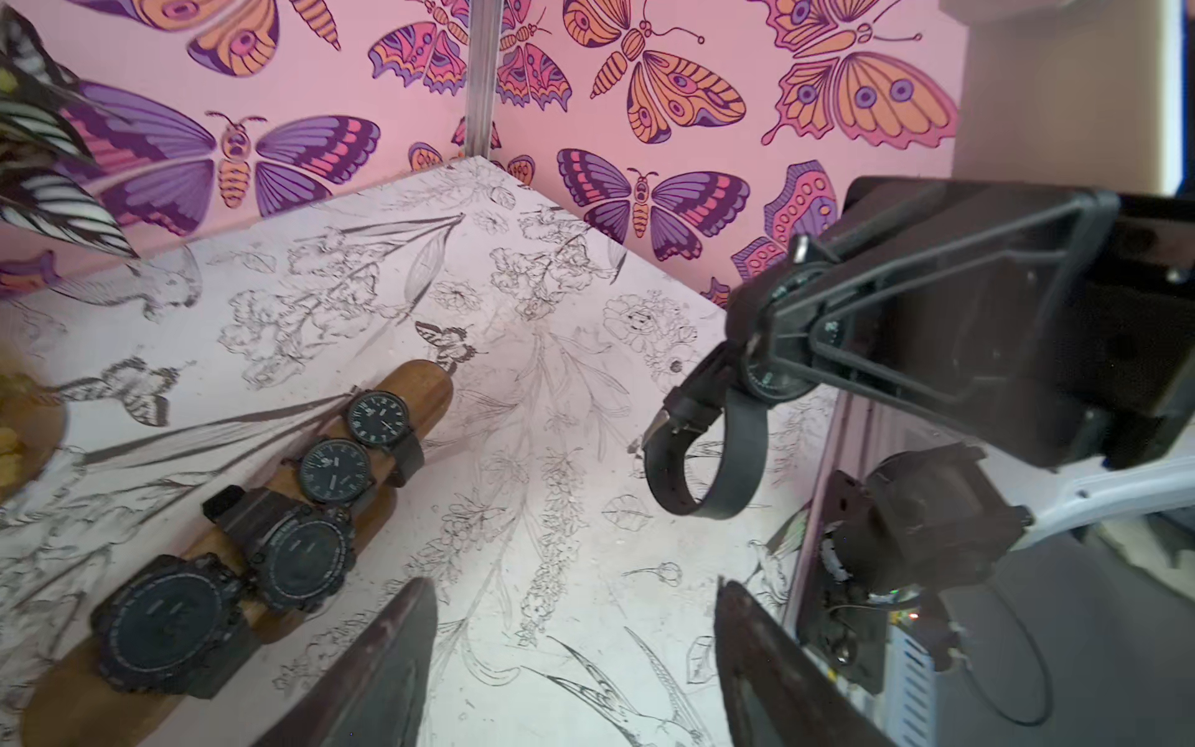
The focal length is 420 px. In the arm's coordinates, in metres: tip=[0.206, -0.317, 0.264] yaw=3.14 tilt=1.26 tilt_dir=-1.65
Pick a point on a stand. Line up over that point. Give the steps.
Stand: at (426, 389)
Going straight down, the gripper lands at: (482, 740)
Error right in the picture ≈ -0.081 m
Error up in the picture ≈ 0.192 m
Picture right, in the arm's axes = (cos(yaw), sin(yaw)) = (cos(3.14), sin(3.14)) = (-1.000, 0.002)
Picture up, in the arm's axes = (-sin(yaw), cos(yaw)) = (-0.002, -1.000)
Move = error right × picture right + error up × picture up = -0.081 × (-1.000, 0.002) + 0.192 × (-0.002, -1.000) = (0.081, -0.192) m
Target = tip + move = (0.206, -0.317) + (0.081, -0.192) = (0.287, -0.509) m
Length of the move = √(0.081² + (-0.192)²) = 0.208 m
Lined up before moving (within 0.02 m)? 0.208 ≥ 0.02, so no
